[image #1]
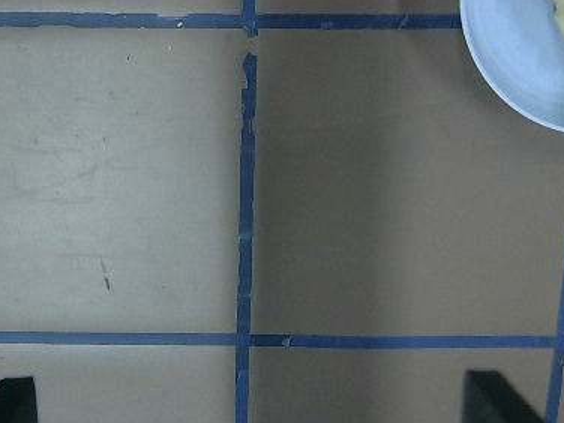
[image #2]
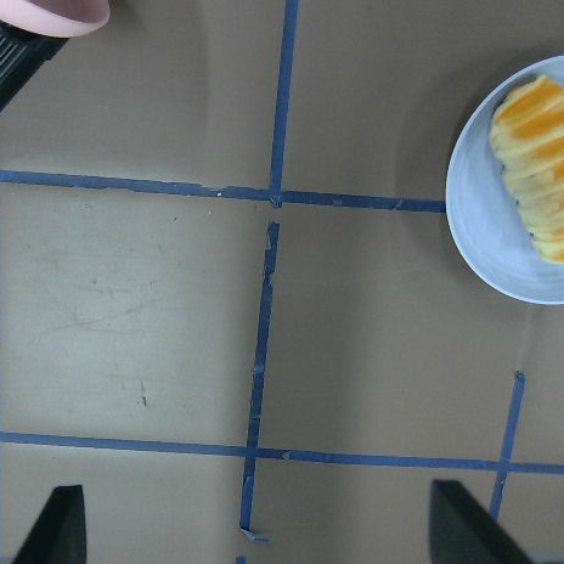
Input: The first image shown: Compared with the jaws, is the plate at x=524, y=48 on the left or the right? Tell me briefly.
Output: Right, as far as I can tell.
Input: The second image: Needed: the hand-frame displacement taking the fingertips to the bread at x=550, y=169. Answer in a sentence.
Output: Head 9.7 in right, 4.8 in up and 11.3 in forward.
